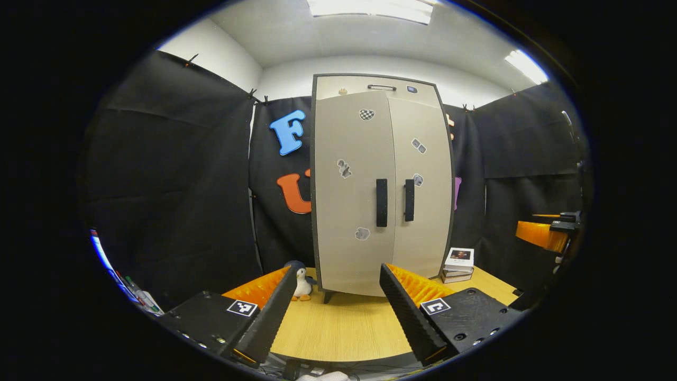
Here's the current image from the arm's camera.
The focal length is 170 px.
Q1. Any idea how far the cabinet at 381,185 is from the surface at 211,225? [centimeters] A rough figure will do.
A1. ~86 cm.

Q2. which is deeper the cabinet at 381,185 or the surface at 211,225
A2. The surface at 211,225.

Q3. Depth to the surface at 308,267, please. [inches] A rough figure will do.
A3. ~43 in.

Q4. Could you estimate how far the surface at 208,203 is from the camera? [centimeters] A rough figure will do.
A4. ~69 cm.

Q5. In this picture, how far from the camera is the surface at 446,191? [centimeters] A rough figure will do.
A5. ~48 cm.

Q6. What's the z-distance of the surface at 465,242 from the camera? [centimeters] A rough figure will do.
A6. ~98 cm.

